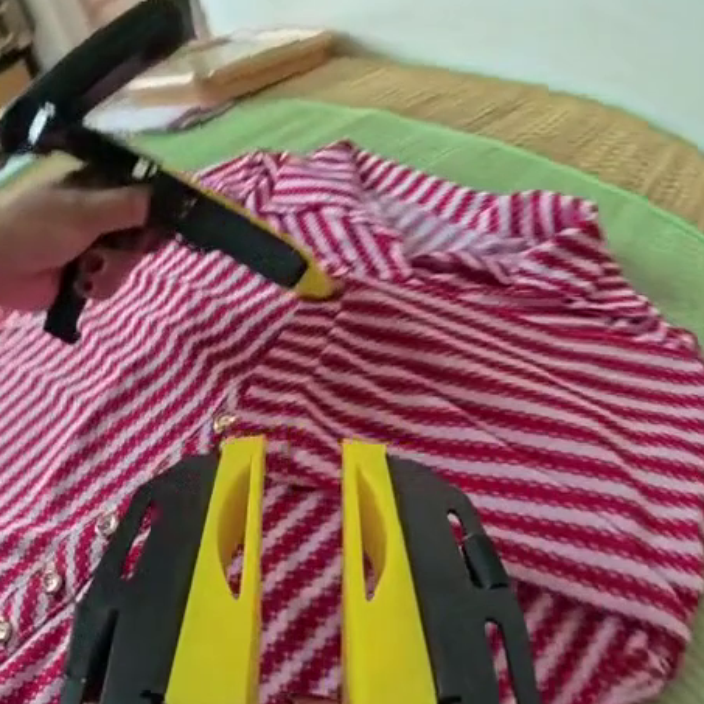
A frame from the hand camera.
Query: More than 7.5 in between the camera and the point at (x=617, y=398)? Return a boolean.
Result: true
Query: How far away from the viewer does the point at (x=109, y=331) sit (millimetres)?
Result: I'd say 320 mm.
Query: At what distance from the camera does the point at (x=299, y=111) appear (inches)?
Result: That's 24.2 in.
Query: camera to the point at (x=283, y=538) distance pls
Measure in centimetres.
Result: Estimated at 19.7 cm.
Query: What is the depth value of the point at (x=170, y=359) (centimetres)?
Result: Maybe 28.5 cm.
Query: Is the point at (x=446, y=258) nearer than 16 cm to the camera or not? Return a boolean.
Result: false
